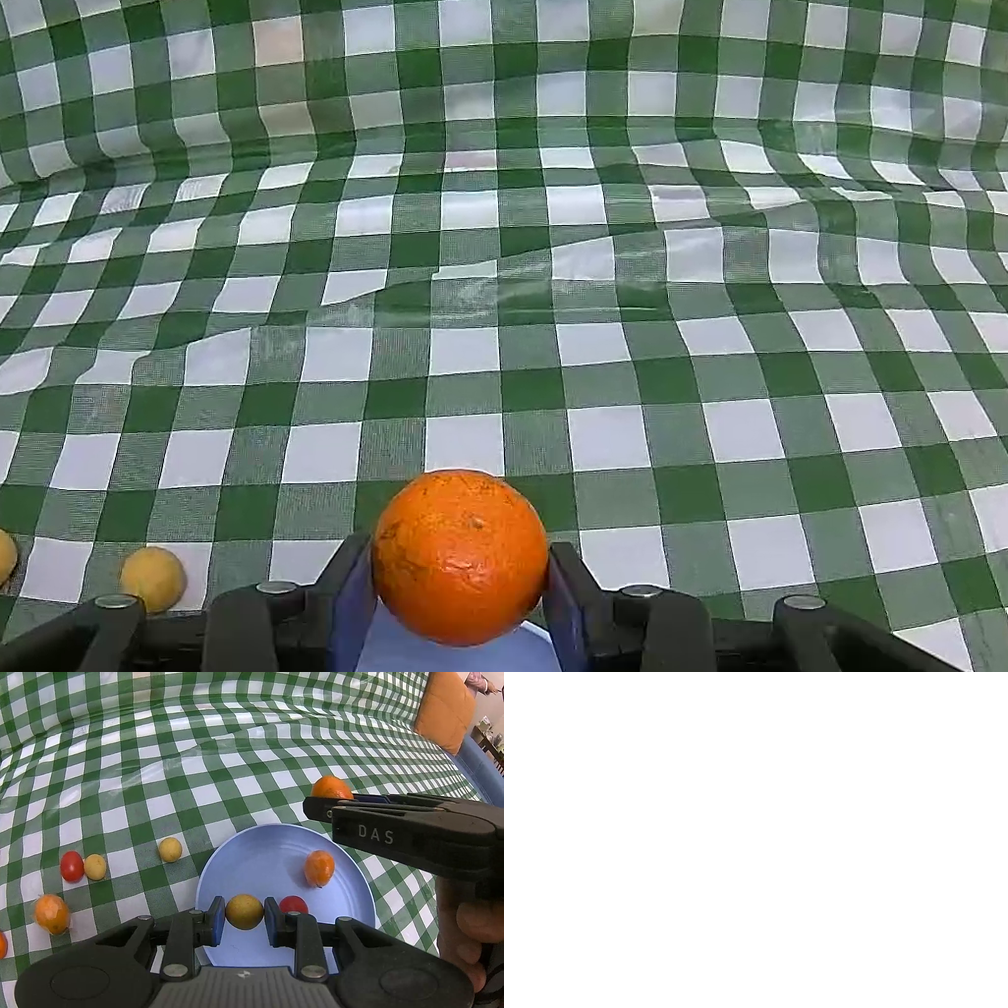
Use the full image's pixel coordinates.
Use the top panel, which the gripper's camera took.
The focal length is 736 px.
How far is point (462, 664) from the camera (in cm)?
24.0
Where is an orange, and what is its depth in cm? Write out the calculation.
Location: (460, 557)
Opposite edges: (392, 497), (526, 616)
Span in the image = sqrt((526 - 392)^2 + (616 - 497)^2) = 179 px
Physical span ≈ 3.5 cm
Depth = focal length * physical span / span in the image = 736 * 3.5 / 179 = 14.4 cm
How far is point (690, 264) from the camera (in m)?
0.382
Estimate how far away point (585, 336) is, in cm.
35.7
